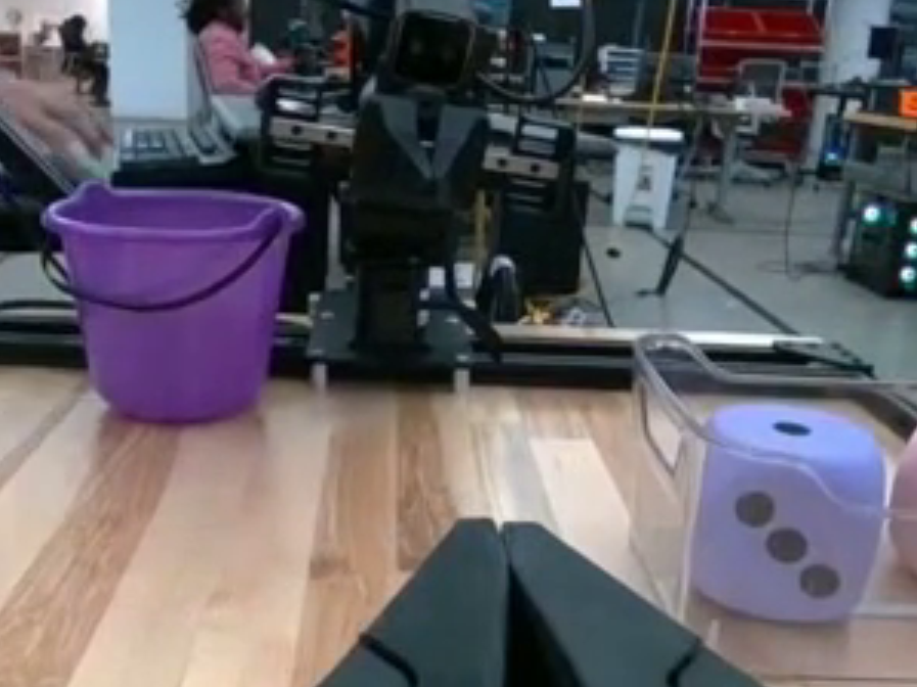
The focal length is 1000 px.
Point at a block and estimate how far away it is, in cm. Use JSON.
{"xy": [786, 529], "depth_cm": 43.9}
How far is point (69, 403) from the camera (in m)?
0.69
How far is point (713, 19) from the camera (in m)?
5.09
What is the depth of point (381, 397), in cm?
73.4
